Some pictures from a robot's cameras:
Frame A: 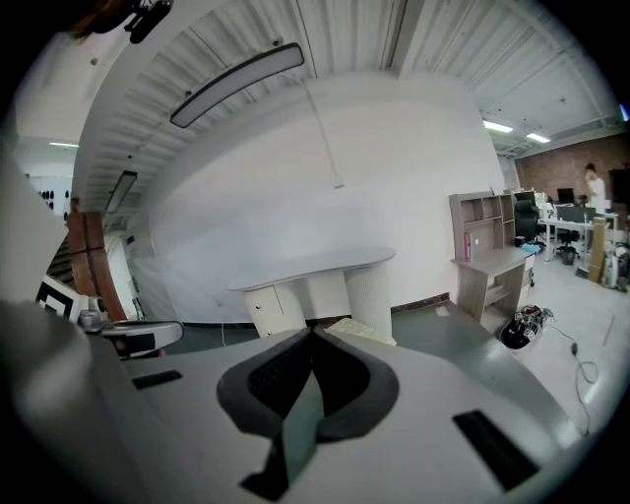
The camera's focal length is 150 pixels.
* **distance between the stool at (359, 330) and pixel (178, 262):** 240.4 cm
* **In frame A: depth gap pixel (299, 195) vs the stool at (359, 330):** 57.2 cm
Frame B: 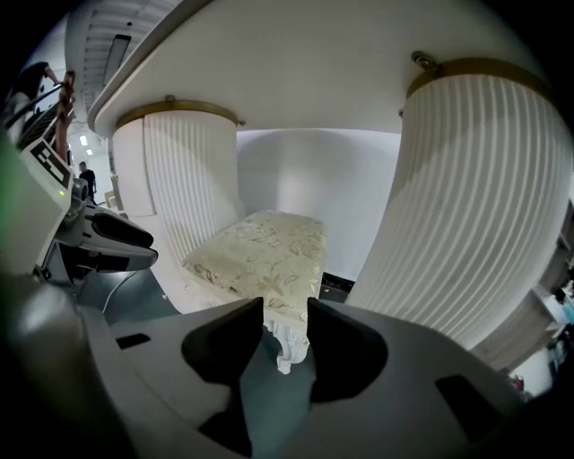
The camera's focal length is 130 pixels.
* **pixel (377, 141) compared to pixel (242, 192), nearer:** pixel (377, 141)
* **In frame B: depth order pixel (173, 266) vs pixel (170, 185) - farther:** pixel (173, 266)
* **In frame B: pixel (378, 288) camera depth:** 17.1 cm
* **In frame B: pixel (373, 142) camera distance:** 38.7 cm
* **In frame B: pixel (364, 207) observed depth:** 49.2 cm
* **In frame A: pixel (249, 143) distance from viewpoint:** 124.1 cm
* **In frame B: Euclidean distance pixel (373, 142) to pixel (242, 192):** 65.8 cm
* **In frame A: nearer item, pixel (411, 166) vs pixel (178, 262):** pixel (411, 166)
